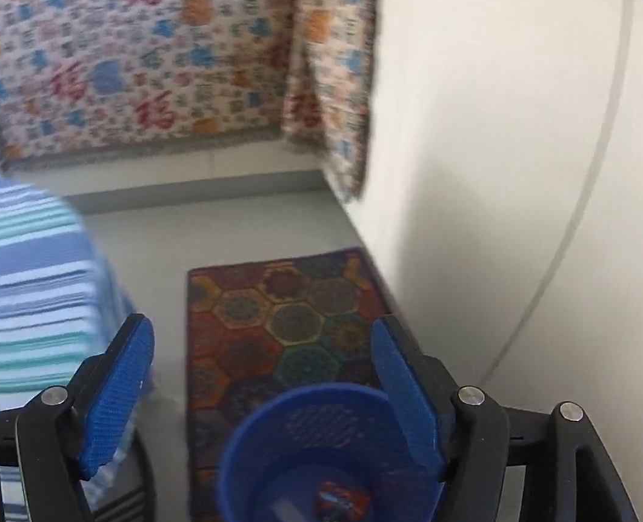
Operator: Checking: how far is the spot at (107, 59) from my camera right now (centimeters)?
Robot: Approximately 73 cm.
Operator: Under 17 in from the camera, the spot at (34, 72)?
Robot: No.
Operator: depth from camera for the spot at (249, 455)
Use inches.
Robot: Approximately 17 in.
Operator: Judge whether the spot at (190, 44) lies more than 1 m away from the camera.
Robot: No.
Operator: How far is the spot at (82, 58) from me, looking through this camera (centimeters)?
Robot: Approximately 70 cm.
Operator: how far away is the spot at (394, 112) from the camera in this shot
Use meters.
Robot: Approximately 0.64 m.
